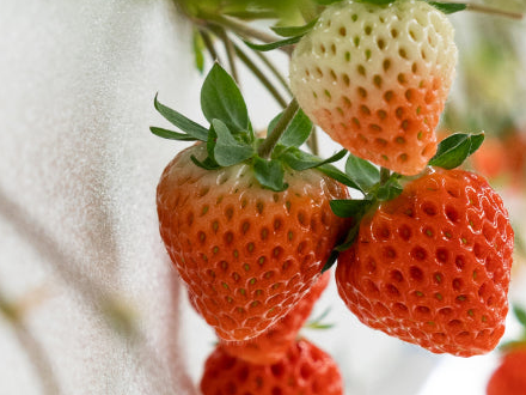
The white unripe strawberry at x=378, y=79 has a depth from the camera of 30.9 centimeters.
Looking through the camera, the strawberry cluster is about 33.6 centimeters away.
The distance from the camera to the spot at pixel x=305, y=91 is 31.6 centimeters.
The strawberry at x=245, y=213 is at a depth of 32.0 centimeters.
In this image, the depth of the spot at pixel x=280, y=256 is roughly 32.3 centimeters.
